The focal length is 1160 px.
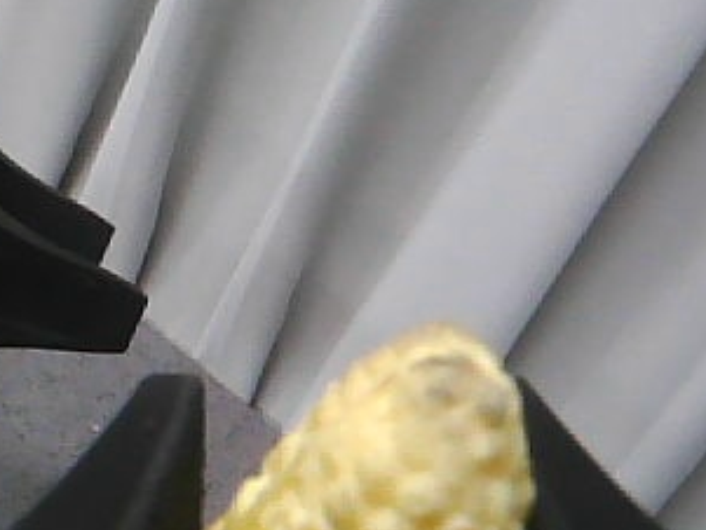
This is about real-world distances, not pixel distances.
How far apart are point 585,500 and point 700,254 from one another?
0.560 meters

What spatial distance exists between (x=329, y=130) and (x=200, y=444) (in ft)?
1.884

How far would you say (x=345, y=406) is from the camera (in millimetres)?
101

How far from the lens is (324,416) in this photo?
10.2 centimetres

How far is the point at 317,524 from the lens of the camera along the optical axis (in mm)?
95

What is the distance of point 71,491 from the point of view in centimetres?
9.3

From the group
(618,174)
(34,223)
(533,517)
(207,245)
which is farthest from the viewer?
(207,245)

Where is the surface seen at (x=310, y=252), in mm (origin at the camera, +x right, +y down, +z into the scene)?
(-26, -8, 742)

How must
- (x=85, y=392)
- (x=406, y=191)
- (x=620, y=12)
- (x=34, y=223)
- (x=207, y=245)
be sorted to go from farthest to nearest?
(x=207, y=245), (x=85, y=392), (x=406, y=191), (x=620, y=12), (x=34, y=223)

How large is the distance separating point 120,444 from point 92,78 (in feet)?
2.379

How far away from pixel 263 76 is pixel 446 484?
2.150 ft

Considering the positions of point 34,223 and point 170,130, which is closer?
point 34,223

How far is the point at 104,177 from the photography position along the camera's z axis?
792mm

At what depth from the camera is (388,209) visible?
2.341ft

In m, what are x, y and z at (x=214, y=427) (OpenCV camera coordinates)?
(-0.090, 0.107, 0.775)

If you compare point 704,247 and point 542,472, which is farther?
point 704,247

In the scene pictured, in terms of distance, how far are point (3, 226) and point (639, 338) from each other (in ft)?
1.352

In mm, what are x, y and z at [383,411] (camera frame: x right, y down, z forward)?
(3, 12, 98)

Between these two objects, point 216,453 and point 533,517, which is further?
point 216,453

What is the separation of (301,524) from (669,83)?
0.508 m

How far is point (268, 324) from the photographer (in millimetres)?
771

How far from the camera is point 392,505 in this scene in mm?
93

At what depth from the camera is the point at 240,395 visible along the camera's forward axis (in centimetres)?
80.5
